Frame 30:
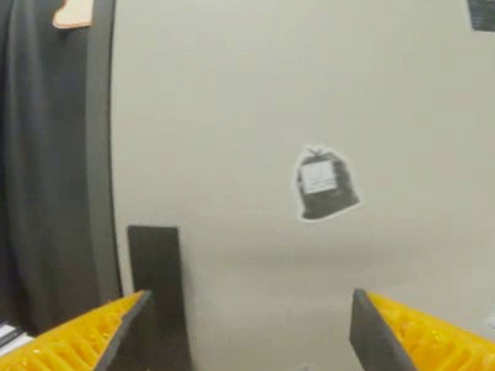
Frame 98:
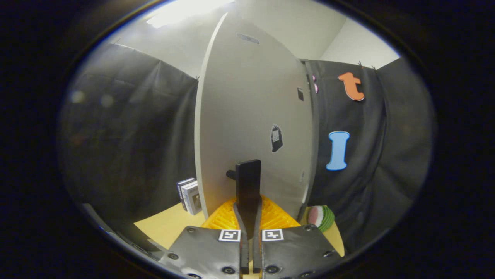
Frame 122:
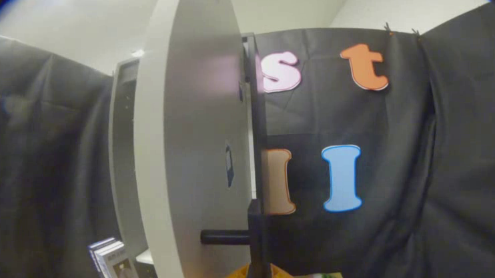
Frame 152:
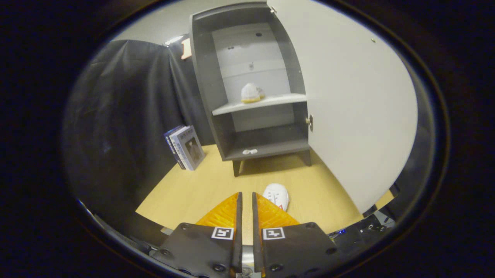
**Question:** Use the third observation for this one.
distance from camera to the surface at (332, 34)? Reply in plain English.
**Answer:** Roughly 84 centimeters.

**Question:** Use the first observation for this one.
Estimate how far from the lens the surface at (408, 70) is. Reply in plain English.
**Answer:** Close to 22 centimeters.

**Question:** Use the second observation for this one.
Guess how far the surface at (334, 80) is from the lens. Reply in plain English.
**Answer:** Close to 60 centimeters.

